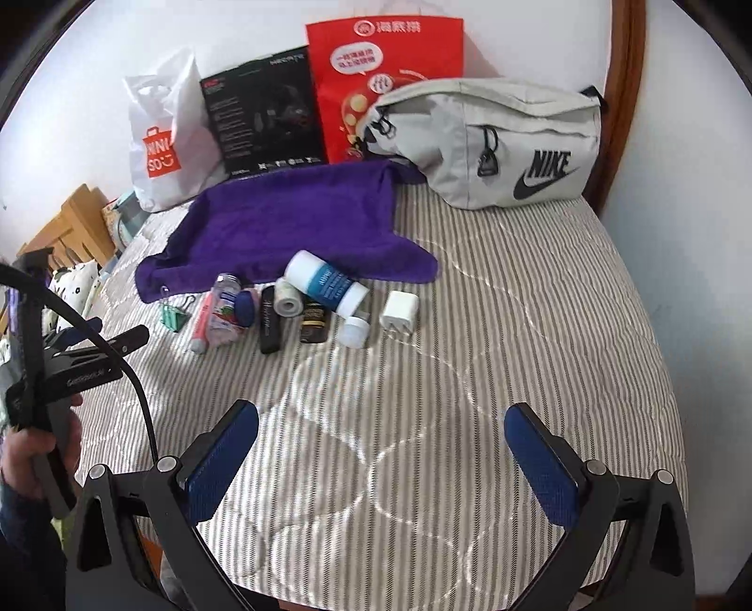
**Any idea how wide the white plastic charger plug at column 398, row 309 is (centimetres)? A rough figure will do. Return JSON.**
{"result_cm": 3}

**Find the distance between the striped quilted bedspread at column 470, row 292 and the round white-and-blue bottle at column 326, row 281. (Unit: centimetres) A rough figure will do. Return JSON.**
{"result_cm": 15}

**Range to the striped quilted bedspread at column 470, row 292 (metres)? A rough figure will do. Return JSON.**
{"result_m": 0.29}

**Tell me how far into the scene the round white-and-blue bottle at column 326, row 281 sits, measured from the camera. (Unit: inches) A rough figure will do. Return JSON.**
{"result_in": 10}

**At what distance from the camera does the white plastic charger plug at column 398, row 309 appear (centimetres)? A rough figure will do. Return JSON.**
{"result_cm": 26}

